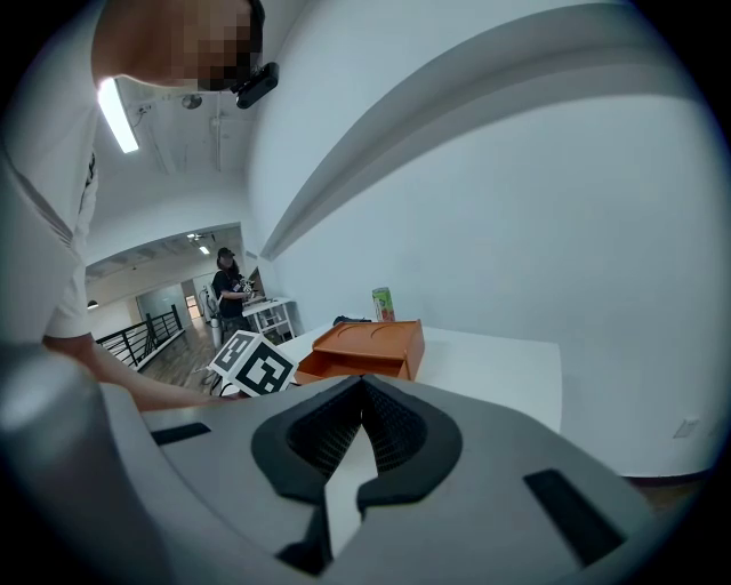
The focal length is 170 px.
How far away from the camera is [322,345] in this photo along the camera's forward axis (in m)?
0.424

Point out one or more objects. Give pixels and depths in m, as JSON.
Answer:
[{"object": "box", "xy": [369, 347], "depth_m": 0.361}]

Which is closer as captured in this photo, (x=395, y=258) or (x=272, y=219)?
(x=395, y=258)

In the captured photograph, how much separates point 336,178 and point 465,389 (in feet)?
3.293

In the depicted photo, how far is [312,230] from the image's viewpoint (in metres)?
1.193

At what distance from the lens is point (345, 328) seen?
50.7 cm

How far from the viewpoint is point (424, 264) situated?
0.615 m

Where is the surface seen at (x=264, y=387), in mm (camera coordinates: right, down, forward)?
(-112, 108, 163)

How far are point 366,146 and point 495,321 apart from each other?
0.811 meters

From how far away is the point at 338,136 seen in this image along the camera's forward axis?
0.513 m

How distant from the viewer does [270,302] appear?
210.3 centimetres

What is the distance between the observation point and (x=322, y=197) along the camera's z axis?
0.975 meters

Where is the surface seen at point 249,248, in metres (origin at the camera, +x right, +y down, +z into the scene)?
(-1.815, -0.670, 2.411)

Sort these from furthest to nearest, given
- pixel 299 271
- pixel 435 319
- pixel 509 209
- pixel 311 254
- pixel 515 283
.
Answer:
1. pixel 299 271
2. pixel 311 254
3. pixel 435 319
4. pixel 515 283
5. pixel 509 209

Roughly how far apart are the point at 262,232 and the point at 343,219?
4.896 feet

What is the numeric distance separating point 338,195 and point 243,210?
2.424 m

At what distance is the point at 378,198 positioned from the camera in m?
0.676

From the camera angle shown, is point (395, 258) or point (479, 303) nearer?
point (479, 303)
